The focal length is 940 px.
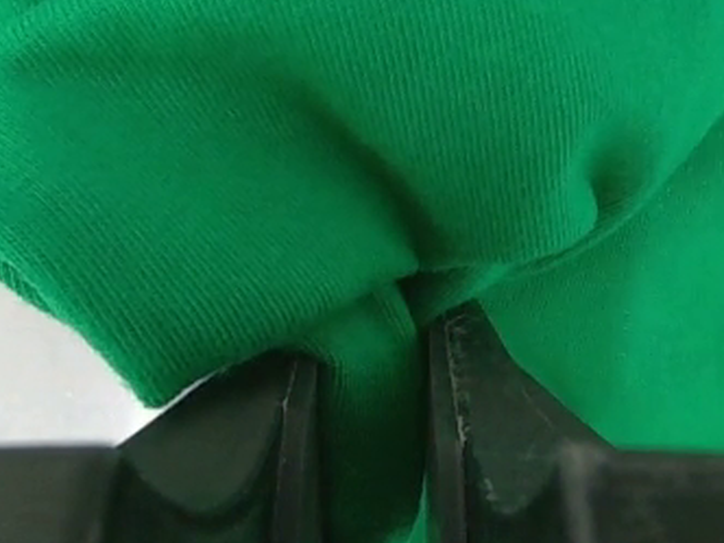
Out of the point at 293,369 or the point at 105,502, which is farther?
the point at 293,369

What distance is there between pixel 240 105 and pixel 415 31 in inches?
0.82

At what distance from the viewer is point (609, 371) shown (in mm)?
148

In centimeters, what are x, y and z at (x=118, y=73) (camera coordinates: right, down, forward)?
(-2.6, -2.1, 10.0)

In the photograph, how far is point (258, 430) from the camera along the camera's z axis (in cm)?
8.7

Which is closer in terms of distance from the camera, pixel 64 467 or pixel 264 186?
pixel 64 467

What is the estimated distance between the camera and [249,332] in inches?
3.90

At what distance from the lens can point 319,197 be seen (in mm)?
105

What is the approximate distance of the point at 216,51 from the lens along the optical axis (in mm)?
99

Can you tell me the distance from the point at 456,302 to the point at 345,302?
0.026m

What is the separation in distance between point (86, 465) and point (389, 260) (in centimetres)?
7.2

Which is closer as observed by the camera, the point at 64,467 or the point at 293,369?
the point at 64,467

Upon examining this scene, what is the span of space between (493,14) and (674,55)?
0.082ft

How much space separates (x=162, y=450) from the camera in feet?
0.268

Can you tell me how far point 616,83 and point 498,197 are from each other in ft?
0.063

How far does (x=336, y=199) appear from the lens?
10.6 centimetres

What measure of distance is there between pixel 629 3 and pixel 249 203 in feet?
0.160

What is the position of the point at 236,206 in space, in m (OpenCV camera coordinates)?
(-0.013, -0.007, 0.100)

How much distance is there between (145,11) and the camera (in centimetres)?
9.6

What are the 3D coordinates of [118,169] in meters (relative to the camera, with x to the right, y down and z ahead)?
(-0.025, -0.011, 0.098)

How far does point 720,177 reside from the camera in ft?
0.469
